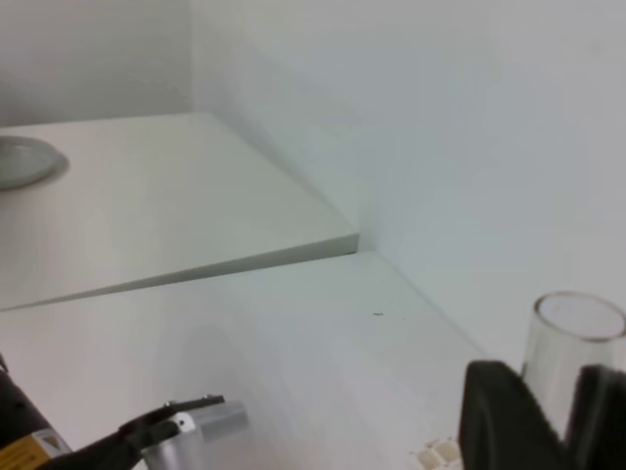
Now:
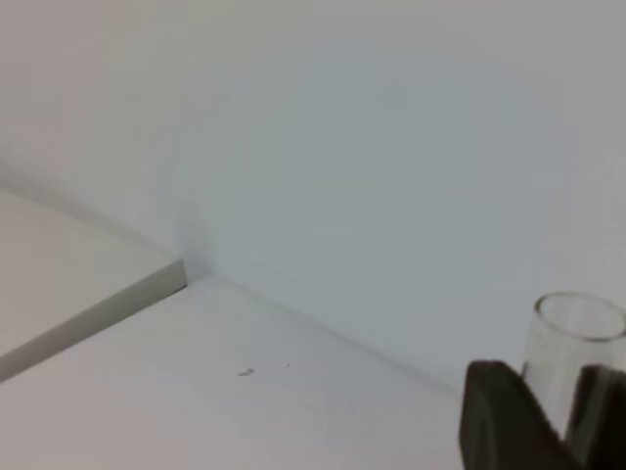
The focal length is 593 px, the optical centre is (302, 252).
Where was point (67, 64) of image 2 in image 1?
[326, 86]
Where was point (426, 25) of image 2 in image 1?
[541, 146]
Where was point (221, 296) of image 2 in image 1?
[376, 265]
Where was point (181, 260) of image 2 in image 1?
[358, 234]
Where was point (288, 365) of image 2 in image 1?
[404, 318]
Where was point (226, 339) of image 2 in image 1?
[371, 291]
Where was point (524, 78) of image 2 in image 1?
[583, 193]
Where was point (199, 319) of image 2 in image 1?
[358, 275]
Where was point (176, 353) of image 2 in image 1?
[339, 289]
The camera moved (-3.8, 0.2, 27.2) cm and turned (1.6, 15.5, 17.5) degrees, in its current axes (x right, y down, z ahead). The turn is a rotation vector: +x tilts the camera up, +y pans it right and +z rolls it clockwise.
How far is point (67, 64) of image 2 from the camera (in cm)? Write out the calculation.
Same point in image 1: (326, 86)
Lens distortion: small
Without the rotation = (326, 86) rotated by (-1.6, -15.5, -17.5) degrees = (115, 123)
Parallax in y = 123 - 64 = 59 px
Pixels from centre = 123 - 252 = -129 px
Depth = (focal length * move down - pixels from centre * move ahead) / parallax = (593 * 0.2 - (-129) * 27.2) / 59 = (118.6 - (-3508.8)) / 59 = 3627.4 / 59 = 61.5 cm
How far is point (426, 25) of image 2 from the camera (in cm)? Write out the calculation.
Same point in image 1: (541, 146)
Lens distortion: small
Without the rotation = (541, 146) rotated by (-1.6, -15.5, -17.5) degrees = (334, 130)
Parallax in y = 130 - 25 = 105 px
Pixels from centre = 130 - 252 = -122 px
Depth = (focal length * move down - pixels from centre * move ahead) / parallax = (593 * 0.2 - (-122) * 27.2) / 105 = (118.6 - (-3318.4)) / 105 = 3437 / 105 = 32.7 cm
